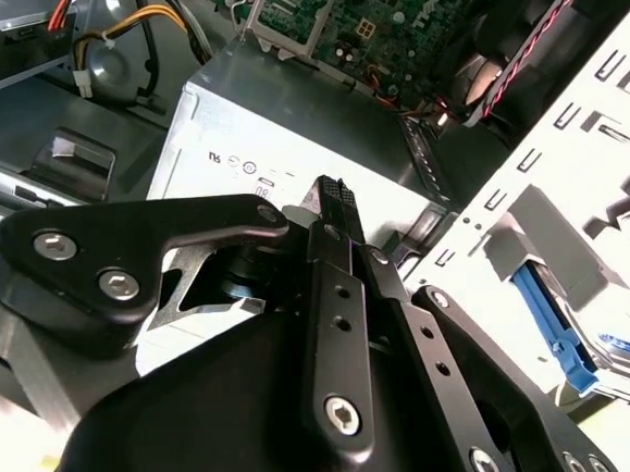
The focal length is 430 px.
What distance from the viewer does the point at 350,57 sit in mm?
299

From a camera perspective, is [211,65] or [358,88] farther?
[358,88]

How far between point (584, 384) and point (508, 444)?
0.240m

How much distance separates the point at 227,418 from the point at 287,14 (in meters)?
0.284

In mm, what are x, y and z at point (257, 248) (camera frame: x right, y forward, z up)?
(-15, 113, -3)

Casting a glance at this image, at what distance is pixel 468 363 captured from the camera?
107 mm

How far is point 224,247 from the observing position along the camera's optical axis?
105 mm

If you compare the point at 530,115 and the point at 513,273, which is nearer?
the point at 530,115

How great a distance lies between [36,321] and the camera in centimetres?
6.8

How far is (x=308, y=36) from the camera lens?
28.9 cm

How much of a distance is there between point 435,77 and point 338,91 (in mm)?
72

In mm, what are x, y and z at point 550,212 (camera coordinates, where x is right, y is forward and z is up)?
(187, 344, 19)

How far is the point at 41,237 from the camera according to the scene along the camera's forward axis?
72 mm

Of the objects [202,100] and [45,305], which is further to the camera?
[202,100]

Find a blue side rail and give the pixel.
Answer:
(548,322)

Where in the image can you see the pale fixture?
(571, 225)

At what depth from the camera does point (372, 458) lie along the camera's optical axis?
69mm

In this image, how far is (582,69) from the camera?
0.165 metres

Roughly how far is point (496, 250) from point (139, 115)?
1.111ft
